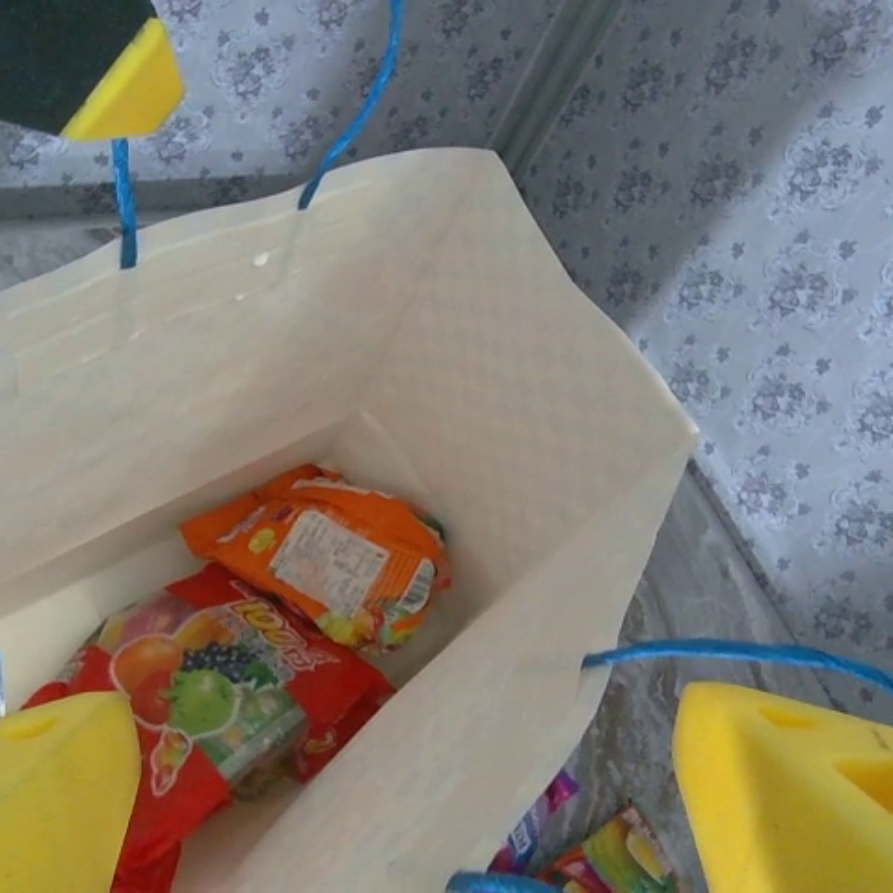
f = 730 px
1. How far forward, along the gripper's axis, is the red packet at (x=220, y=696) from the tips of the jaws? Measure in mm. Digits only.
195
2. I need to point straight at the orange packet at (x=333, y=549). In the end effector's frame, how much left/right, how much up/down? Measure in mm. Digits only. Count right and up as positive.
-38, -168
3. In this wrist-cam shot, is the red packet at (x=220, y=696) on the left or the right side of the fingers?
left
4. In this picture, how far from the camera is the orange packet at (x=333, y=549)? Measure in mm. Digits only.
433
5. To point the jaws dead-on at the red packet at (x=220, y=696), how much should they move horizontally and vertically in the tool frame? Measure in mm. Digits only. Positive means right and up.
-86, -185
